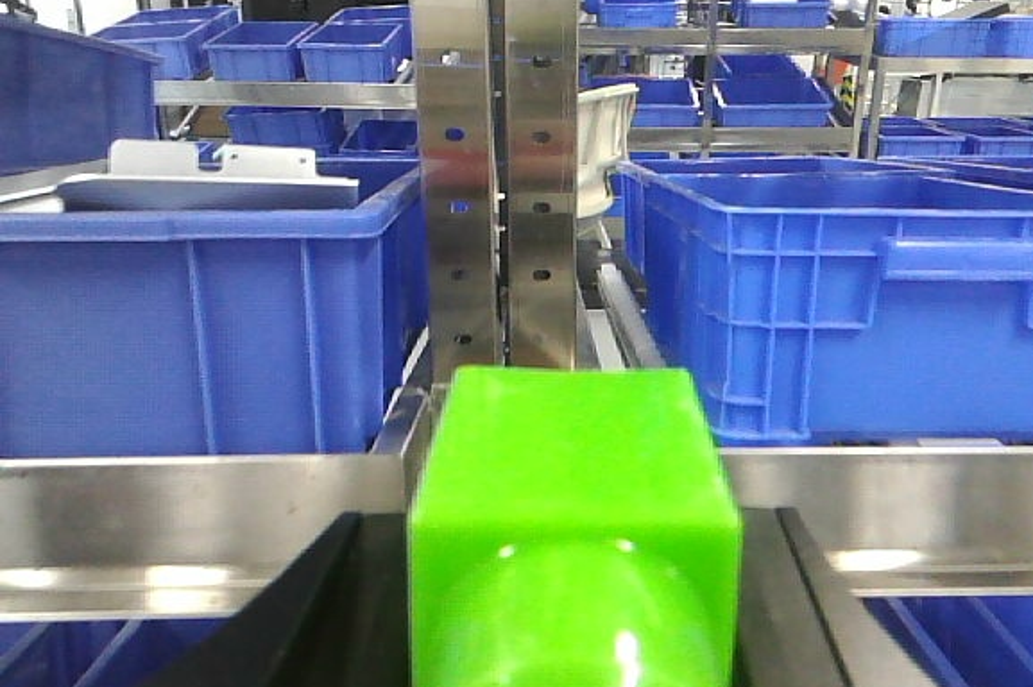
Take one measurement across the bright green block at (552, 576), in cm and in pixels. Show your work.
True size ≈ 3.0 cm
Opposite edges: (410, 576), (738, 576)
Size in the image = 738 − 410 = 328 px
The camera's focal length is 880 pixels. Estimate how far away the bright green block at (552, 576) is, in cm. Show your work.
Distance = focal length × true size / size in the image = 880 × 3.0 / 328 = 8.0 cm
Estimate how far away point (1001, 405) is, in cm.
58.6
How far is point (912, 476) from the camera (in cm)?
50.8
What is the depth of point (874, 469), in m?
0.508
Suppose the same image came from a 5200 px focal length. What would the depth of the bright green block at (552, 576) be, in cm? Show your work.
Distance = focal length × true size / size in the image = 5200 × 3.0 / 328 = 47.6 cm
